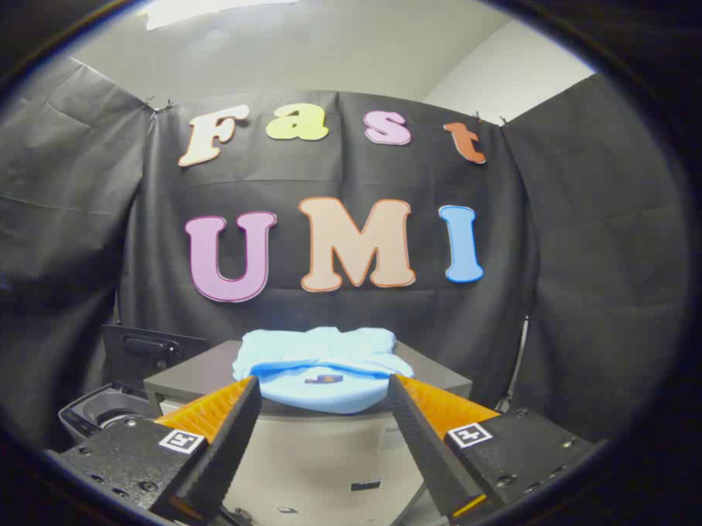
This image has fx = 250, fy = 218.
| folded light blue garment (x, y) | [322, 364] |
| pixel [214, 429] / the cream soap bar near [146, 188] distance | not visible |
